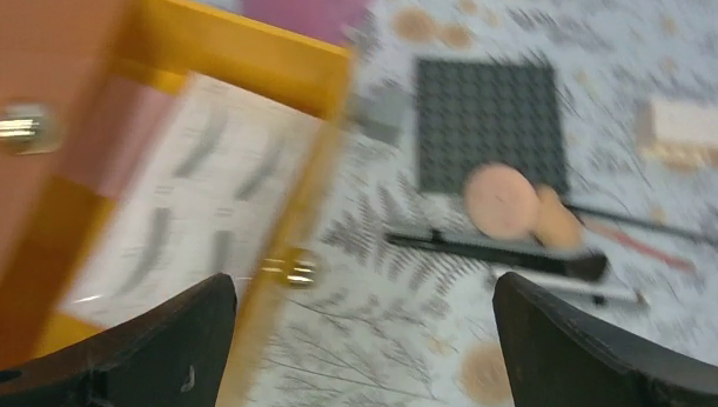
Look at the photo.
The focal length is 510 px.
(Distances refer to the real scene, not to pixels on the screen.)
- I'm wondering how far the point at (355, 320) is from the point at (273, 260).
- 5.8 inches or so.
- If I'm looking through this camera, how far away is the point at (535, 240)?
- That's 16.1 inches.
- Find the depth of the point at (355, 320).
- 15.1 inches, roughly.
